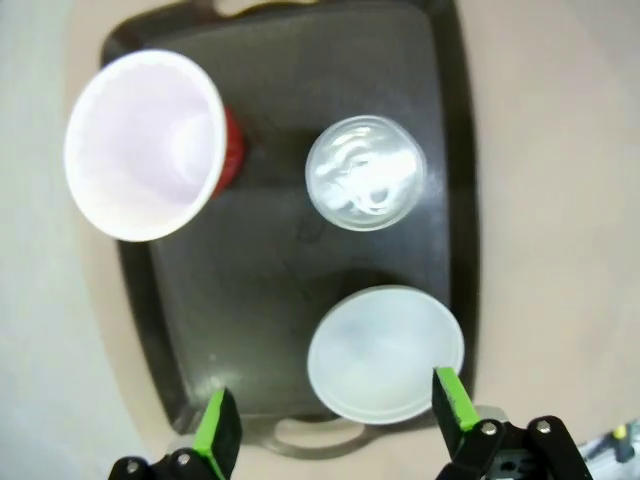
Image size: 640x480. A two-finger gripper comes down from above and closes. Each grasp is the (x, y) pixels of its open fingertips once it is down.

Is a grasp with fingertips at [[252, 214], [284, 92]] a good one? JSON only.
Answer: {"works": false, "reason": "misses"}

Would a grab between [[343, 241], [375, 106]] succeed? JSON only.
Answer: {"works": true}

